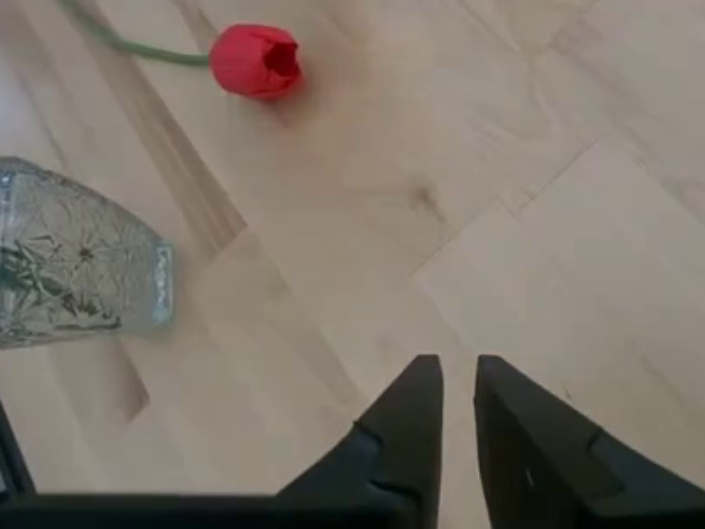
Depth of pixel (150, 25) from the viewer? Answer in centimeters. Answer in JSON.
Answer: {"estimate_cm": 33.9}
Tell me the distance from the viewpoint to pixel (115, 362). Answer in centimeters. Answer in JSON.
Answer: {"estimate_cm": 31.1}
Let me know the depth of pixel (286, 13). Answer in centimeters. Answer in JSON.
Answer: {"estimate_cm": 29.4}
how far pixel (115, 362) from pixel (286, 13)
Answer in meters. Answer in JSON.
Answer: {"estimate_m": 0.201}
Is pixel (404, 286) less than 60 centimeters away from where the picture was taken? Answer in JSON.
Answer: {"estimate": true}
